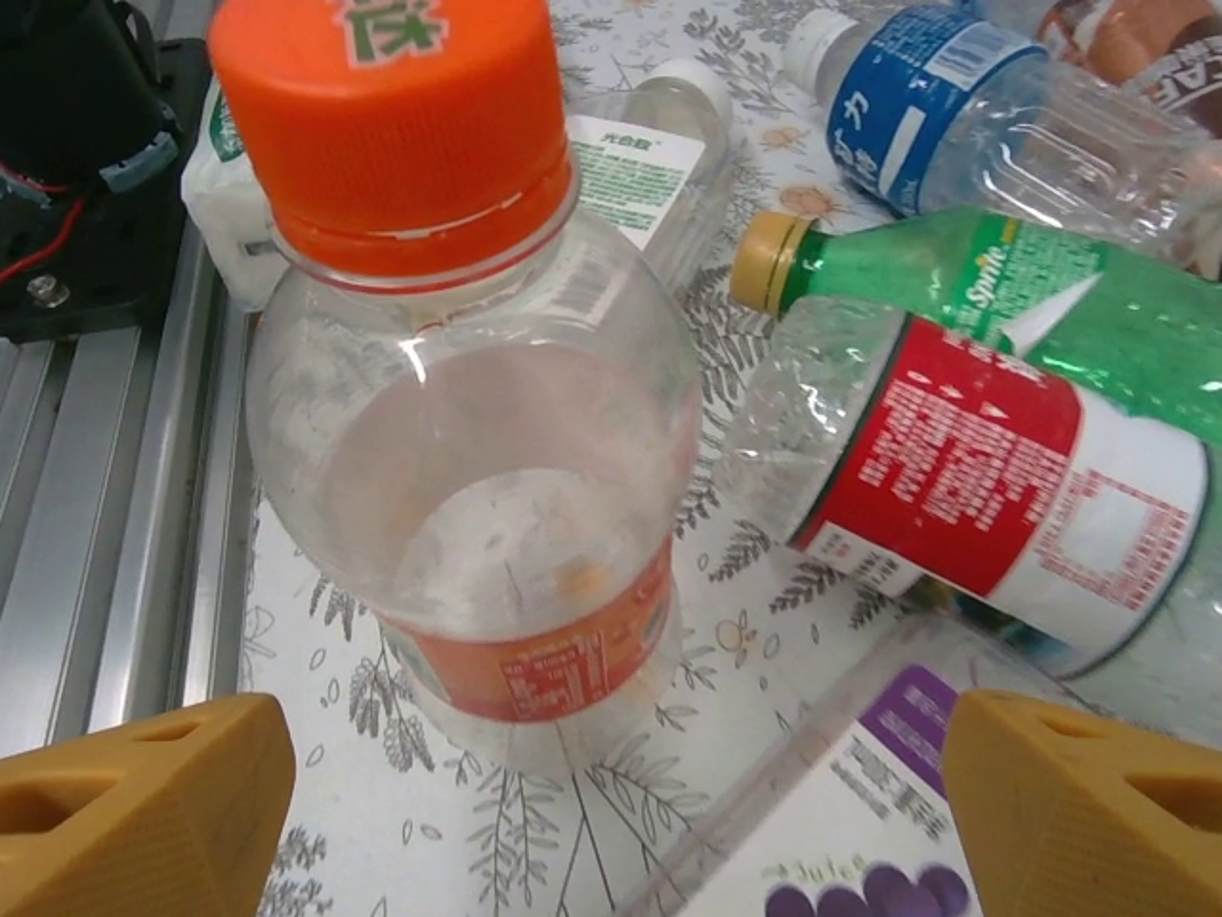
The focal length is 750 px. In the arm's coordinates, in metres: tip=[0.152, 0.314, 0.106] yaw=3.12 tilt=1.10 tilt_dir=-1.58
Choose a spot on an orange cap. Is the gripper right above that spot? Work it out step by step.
Orange cap: pixel (398, 138)
Where the gripper would land: (628, 857)
Offset right in the picture ≈ -0.017 m
Offset up in the picture ≈ 0.029 m
Picture right, in the arm's axes = (cos(yaw), sin(yaw)) = (cos(3.12), sin(3.12)) = (-1.000, 0.022)
Picture up, in the arm's axes = (-sin(yaw), cos(yaw)) = (-0.022, -1.000)
Move = offset right × picture right + offset up × picture up = -0.017 × (-1.000, 0.022) + 0.029 × (-0.022, -1.000) = (0.016, -0.029) m
Target = tip + move = (0.152, 0.314) + (0.016, -0.029) = (0.168, 0.285) m
Length of the move = √(0.016² + (-0.029)²) = 0.033 m
Lined up (within 0.02 m)? 0.033 ≥ 0.02, so no
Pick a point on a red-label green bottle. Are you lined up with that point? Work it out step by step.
Red-label green bottle: pixel (993, 459)
Where the gripper would land: (628, 857)
Offset right in the picture ≈ 0.073 m
Offset up in the picture ≈ 0.059 m
Picture right, in the arm's axes = (cos(yaw), sin(yaw)) = (cos(3.12), sin(3.12)) = (-1.000, 0.022)
Picture up, in the arm's axes = (-sin(yaw), cos(yaw)) = (-0.022, -1.000)
Move = offset right × picture right + offset up × picture up = 0.073 × (-1.000, 0.022) + 0.059 × (-0.022, -1.000) = (-0.074, -0.057) m
Target = tip + move = (0.152, 0.314) + (-0.074, -0.057) = (0.078, 0.257) m
Length of the move = √((-0.074)² + (-0.057)²) = 0.093 m
Lined up (within 0.02 m)? 0.093 ≥ 0.02, so no
